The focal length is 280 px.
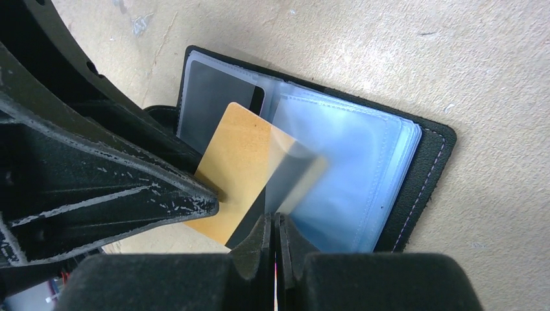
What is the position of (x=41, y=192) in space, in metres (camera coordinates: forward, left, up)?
(0.111, 0.095, -0.013)

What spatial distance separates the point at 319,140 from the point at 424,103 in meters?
0.04

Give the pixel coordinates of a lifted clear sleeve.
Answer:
(305, 172)

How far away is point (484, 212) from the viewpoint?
0.11 m

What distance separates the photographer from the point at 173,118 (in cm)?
19.5

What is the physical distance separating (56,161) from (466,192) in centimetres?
15.9

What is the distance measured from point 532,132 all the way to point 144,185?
0.495ft

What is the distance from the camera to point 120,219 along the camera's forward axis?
12.9cm

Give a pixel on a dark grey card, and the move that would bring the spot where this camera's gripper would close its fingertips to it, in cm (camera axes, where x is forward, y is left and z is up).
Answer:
[217,97], offset (0.9, 3.2, 7.0)

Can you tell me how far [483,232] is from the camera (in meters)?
0.11

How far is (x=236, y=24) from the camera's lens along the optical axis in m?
0.16

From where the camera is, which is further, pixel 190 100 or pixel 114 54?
pixel 114 54

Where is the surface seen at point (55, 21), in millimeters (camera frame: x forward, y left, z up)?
(118, 95, 58)

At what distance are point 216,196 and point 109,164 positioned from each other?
0.166 feet

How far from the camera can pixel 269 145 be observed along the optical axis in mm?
137

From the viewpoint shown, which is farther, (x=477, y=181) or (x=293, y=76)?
(x=293, y=76)

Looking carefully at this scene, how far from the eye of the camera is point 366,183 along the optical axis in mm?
121

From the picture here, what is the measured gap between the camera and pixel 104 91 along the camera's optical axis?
12.5 centimetres
